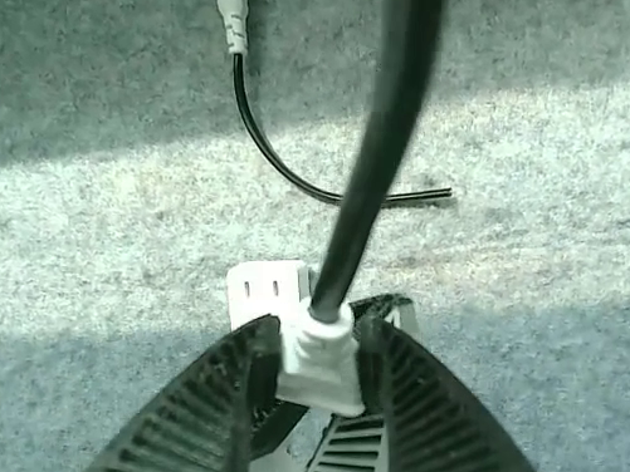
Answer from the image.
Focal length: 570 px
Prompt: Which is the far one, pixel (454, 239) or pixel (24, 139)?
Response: pixel (24, 139)

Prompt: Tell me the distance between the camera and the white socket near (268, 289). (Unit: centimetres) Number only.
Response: 24.5

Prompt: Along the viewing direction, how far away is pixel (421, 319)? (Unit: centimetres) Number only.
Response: 23.4

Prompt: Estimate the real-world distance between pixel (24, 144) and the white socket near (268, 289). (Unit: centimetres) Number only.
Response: 12.9

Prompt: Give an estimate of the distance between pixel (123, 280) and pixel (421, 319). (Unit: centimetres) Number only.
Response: 13.1

